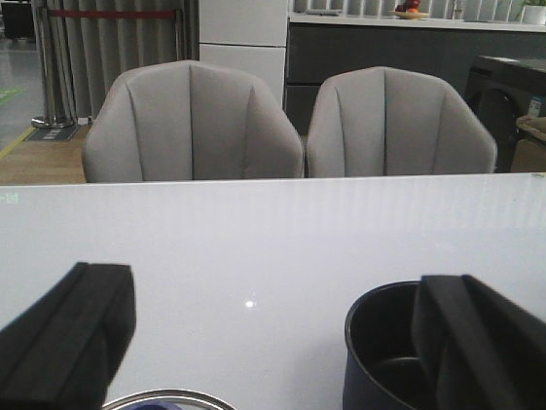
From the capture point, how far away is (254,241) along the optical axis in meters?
0.689

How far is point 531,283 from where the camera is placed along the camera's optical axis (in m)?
0.616

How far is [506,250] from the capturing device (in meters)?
0.696

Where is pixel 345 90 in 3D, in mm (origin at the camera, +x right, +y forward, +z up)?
(182, 1198, 291)

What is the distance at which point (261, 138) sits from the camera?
1.115 meters

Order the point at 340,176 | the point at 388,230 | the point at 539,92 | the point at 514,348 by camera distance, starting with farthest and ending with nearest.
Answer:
the point at 539,92 → the point at 340,176 → the point at 388,230 → the point at 514,348

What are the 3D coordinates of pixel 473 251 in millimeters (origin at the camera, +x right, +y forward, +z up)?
(288, 689, -67)

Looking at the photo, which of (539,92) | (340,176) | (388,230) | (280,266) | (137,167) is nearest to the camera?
(280,266)

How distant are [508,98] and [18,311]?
6.818 ft

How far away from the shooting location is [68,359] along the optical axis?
75 mm

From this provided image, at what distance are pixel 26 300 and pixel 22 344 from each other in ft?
1.733

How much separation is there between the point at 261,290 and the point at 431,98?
851 mm

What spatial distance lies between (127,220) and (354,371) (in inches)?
18.98

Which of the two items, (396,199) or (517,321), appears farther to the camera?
(396,199)

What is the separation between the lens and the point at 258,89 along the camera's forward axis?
1.141 meters

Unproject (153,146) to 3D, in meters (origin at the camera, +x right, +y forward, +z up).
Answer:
(-0.276, 1.103, 0.135)

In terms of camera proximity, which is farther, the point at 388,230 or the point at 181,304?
the point at 388,230

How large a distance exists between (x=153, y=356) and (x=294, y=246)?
270mm

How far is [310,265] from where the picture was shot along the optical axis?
63.4 centimetres

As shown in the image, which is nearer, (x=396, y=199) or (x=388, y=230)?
(x=388, y=230)

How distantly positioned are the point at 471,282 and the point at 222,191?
0.765 meters

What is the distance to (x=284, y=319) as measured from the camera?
1.728 ft

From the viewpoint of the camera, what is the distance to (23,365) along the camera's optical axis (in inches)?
2.88
